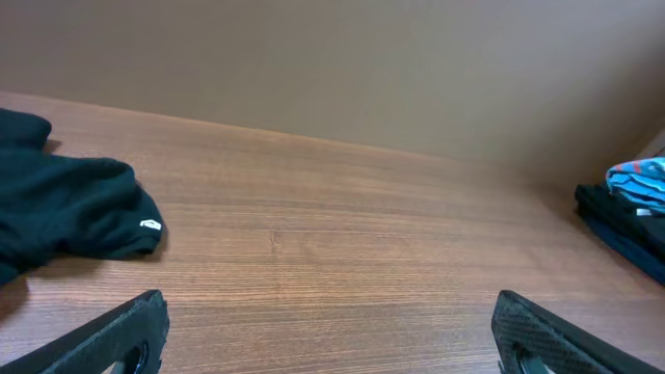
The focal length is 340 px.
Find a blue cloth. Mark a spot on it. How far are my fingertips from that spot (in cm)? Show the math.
Where the fingertips would meet: pixel (329, 307), depth ≈ 9.5 cm
Blue cloth: pixel (636, 178), depth ≈ 57.9 cm
Ahead = object depth - fingertip depth = 57.9 - 9.5 = 48.4 cm
Right of the fingertips ≈ 52.7 cm
Down from the fingertips ≈ -5.1 cm
Total distance = sqrt(ahead^2 + right^2 + down^2) = sqrt(48.4^2 + 52.7^2 + (-5.1)^2) = 71.7 cm
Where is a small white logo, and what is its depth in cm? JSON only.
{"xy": [151, 223], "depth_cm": 31.5}
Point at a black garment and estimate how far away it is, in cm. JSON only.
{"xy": [79, 211], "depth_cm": 27.9}
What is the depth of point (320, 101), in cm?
59.4
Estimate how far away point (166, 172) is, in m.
0.421
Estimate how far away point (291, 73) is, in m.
0.554
